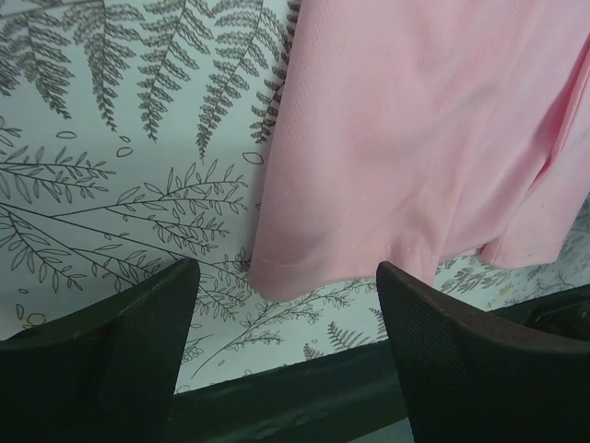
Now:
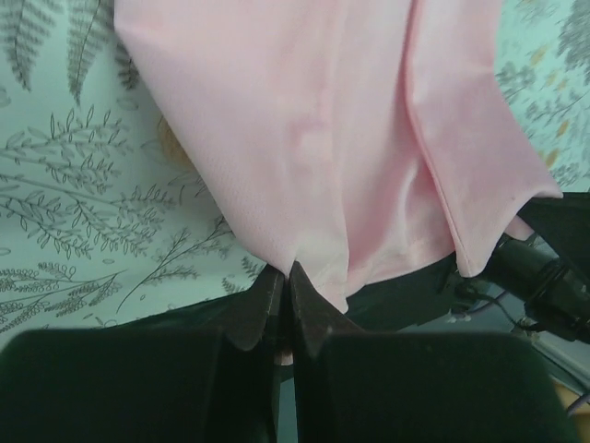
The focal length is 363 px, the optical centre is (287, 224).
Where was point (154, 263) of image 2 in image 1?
[241, 328]
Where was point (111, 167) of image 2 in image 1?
[220, 226]
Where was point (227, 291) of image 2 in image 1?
[306, 356]
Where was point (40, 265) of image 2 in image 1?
hidden
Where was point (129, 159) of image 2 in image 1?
[241, 218]
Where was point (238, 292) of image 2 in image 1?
[317, 357]
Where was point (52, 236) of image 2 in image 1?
hidden
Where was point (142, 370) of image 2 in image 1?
on the gripper
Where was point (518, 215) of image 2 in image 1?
moved
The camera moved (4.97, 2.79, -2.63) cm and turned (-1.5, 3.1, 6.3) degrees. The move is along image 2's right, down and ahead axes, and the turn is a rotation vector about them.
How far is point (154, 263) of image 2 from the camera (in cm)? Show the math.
Same point in image 1: (241, 328)
Lens distortion: small
Corrected for the turn = (241, 328) rotated by (1.5, -3.1, -6.3) degrees = (233, 324)
Shift in x = 233 - 154 = 79 px
Pixels from centre = 233 - 287 = -54 px
Depth = (focal length * move right - pixels from centre * move ahead) / shift = (363 * 4.97 - (-54) * (-2.63)) / 79 = (1804.11 - 142.02) / 79 = 1662.09 / 79 = 21.0 cm
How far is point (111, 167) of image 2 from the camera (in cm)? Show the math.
Same point in image 1: (220, 226)
Lens distortion: small
Corrected for the turn = (220, 226) rotated by (1.5, -3.1, -6.3) degrees = (200, 225)
Shift in x = 200 - 111 = 89 px
Pixels from centre = 200 - 287 = -87 px
Depth = (focal length * move right - pixels from centre * move ahead) / shift = (363 * 4.97 - (-87) * (-2.63)) / 89 = (1804.11 - 228.81) / 89 = 1575.3 / 89 = 17.7 cm
